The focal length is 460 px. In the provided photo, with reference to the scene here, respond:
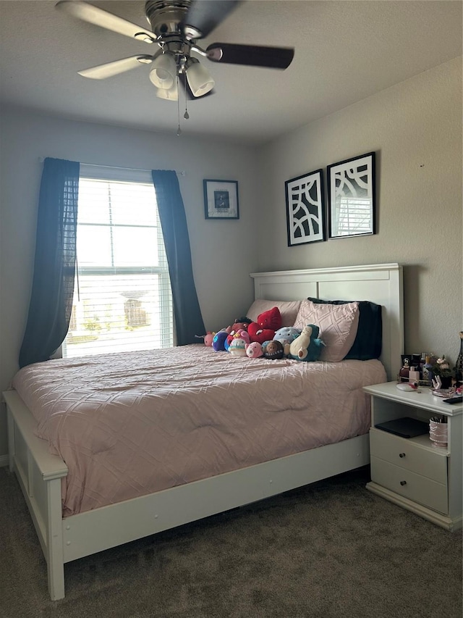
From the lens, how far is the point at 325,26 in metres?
2.25

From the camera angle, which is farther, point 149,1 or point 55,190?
point 55,190

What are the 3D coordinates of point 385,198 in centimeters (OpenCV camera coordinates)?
(102, -73, 306)

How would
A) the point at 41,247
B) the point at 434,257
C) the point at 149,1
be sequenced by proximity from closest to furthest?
the point at 149,1
the point at 434,257
the point at 41,247

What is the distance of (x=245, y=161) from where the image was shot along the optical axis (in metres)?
4.25

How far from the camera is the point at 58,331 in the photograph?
11.0 ft

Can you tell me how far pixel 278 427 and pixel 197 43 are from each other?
202cm

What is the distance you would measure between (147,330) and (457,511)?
2.54 meters

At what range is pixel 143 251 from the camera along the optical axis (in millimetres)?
3812

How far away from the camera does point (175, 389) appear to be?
2174mm

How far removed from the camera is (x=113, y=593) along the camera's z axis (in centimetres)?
179

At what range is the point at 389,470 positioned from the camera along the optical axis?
249 centimetres

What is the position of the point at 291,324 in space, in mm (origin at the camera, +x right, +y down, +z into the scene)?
(451, 119, 3447)

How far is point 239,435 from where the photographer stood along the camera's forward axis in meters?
2.21

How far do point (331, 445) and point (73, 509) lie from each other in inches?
54.6

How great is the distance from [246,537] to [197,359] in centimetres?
118

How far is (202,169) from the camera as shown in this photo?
404 centimetres

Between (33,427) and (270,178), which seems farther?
(270,178)

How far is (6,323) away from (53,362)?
46 cm

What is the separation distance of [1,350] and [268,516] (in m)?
2.13

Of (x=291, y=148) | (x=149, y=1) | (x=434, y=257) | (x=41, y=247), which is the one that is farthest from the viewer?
(x=291, y=148)

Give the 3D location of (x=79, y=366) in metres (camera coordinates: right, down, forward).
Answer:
(-0.98, 0.37, 2.98)
